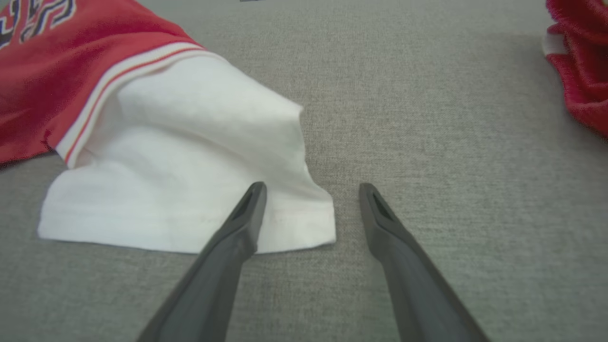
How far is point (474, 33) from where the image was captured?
0.579 feet

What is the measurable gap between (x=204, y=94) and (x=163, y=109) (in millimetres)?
20

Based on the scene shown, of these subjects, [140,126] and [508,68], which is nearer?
[140,126]

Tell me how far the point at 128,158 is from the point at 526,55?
0.252 m

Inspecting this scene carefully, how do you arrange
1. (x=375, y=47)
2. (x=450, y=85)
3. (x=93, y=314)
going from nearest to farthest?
(x=93, y=314) < (x=450, y=85) < (x=375, y=47)

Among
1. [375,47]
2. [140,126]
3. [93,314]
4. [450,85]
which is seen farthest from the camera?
[375,47]

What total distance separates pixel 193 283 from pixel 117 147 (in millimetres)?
91

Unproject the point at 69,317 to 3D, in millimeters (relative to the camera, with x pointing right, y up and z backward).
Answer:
(-93, -59, -88)

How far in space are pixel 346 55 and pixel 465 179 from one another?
0.117 m

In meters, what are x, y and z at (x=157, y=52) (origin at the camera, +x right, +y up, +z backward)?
(-0.066, 0.052, -0.104)

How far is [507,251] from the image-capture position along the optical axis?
0.085 metres

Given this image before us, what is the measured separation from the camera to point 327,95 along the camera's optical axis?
0.144m

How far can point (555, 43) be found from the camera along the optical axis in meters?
0.146

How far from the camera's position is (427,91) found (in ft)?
0.452

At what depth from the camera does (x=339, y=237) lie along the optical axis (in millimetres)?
93

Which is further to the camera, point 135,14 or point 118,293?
point 135,14

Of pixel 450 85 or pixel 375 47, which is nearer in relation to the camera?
pixel 450 85

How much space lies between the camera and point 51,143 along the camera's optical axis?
0.121m

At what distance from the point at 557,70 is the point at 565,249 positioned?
127 mm

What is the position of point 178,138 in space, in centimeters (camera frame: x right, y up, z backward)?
(-5.6, 1.4, -10.6)

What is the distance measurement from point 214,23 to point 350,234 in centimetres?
24.8

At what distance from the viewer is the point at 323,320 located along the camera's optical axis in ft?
0.258

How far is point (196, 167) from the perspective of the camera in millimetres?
106
